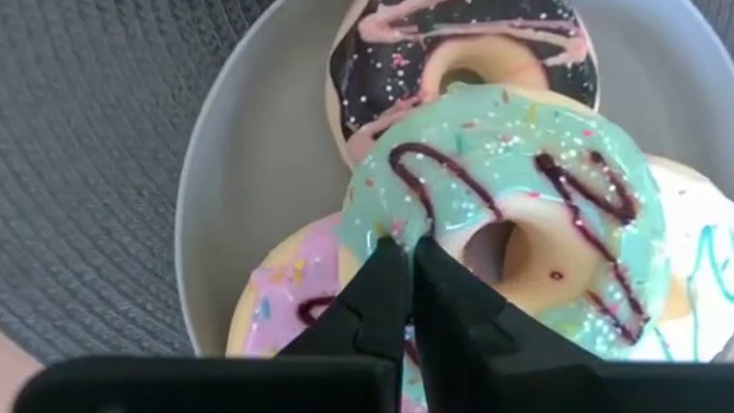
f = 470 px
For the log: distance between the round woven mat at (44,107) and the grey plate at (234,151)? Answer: 61 millimeters or so.
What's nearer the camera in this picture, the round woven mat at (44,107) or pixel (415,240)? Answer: Going with pixel (415,240).
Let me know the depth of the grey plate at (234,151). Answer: The grey plate at (234,151) sits about 137 millimeters away.
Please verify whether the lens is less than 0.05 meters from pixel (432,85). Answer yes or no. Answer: no
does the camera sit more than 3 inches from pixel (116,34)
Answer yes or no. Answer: yes
